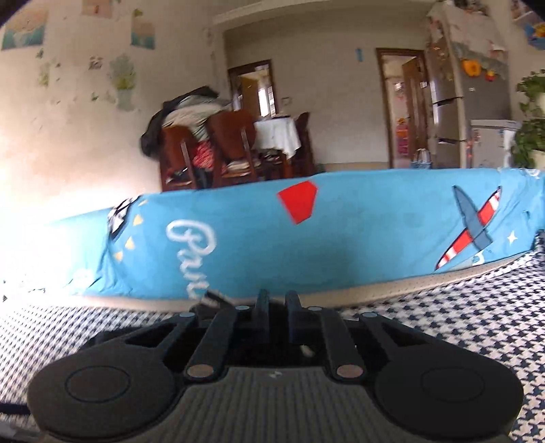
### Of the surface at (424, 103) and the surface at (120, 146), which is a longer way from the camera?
The surface at (424, 103) is the farther one.

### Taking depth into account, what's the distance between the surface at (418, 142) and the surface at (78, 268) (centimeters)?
About 462.3cm.

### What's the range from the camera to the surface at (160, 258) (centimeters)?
39.1cm, roughly.

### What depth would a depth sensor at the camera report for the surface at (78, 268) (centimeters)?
Estimated at 41.9cm.

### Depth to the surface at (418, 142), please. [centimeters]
It's 362.5cm away.

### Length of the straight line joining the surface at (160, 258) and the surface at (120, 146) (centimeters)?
Somewhere around 147.3cm.

